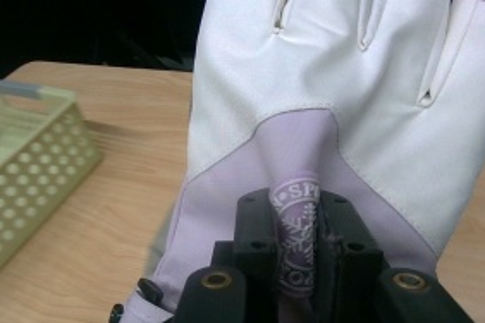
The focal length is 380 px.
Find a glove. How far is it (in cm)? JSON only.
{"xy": [351, 90], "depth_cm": 11.2}
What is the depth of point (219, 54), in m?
0.13
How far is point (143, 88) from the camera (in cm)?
52.5
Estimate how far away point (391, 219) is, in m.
0.11
